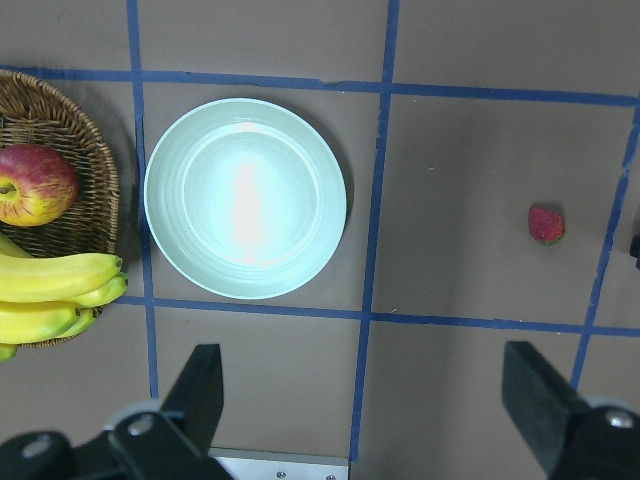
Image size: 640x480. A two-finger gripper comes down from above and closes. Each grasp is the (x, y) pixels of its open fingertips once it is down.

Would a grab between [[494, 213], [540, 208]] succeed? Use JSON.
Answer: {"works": false, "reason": "finger_hits_object"}

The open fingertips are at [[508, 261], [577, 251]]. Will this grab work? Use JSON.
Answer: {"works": false, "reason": "misses"}

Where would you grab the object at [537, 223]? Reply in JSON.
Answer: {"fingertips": [[521, 224], [567, 222]]}

